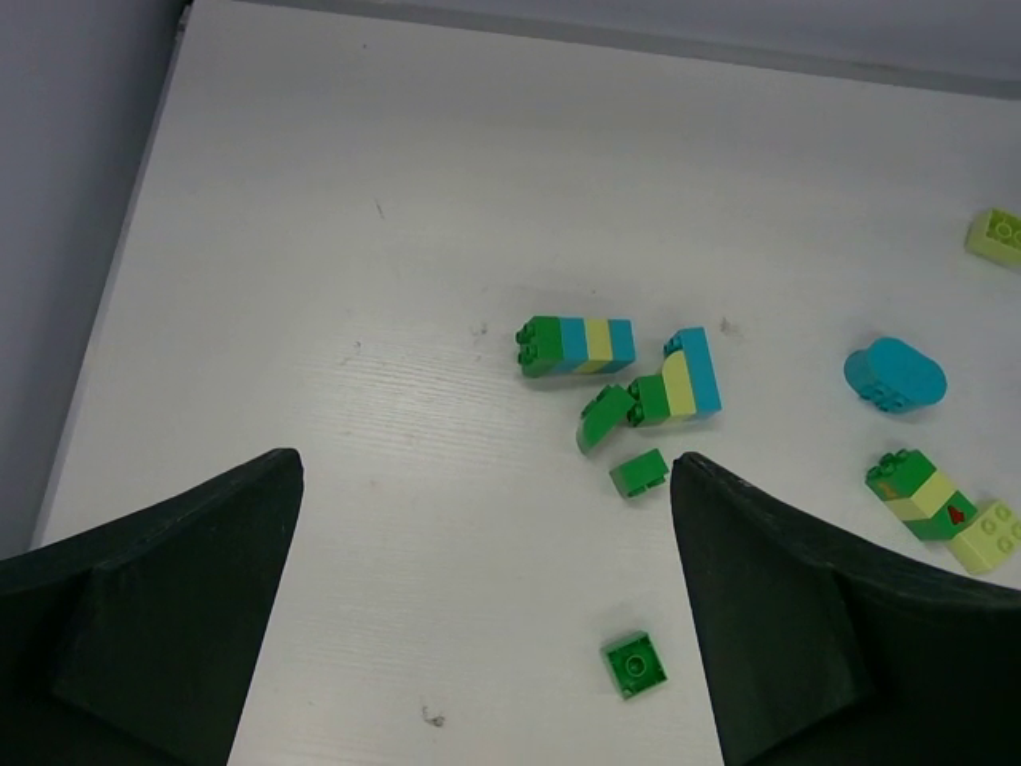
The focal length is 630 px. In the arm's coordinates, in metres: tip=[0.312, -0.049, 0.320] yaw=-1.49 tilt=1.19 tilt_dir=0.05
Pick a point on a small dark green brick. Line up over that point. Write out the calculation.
Small dark green brick: pixel (635, 669)
Spot straight below the gripper: (462, 548)
Gap right in the image ≈ 0.116 m
Gap up in the image ≈ -0.079 m
Image right, in the arm's axes = (cos(yaw), sin(yaw)) = (cos(-1.49), sin(-1.49)) = (0.081, -0.997)
Image up, in the arm's axes = (-sin(yaw), cos(yaw)) = (0.997, 0.081)
Move = gap right × image right + gap up × image up = 0.116 × (0.081, -0.997) + (-0.079) × (0.997, 0.081) = (-0.069, -0.122) m
New position = tip + move = (0.312, -0.049) + (-0.069, -0.122) = (0.243, -0.171) m
Distance to move = √((-0.069)² + (-0.122)²) = 0.140 m
Lined up before moving (within 0.02 m)? 0.140 ≥ 0.02, so no
